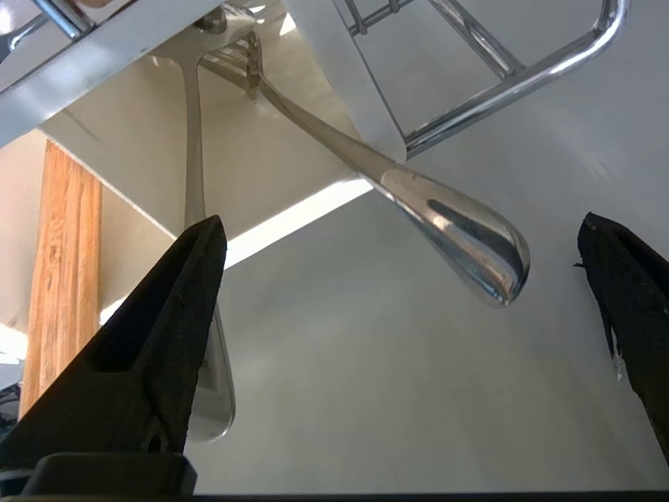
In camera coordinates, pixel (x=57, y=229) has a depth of 7.8 inches.
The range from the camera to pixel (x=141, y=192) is 7.1 inches.
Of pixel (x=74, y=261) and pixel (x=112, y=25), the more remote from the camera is pixel (x=74, y=261).
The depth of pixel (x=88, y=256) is 7.5 inches.
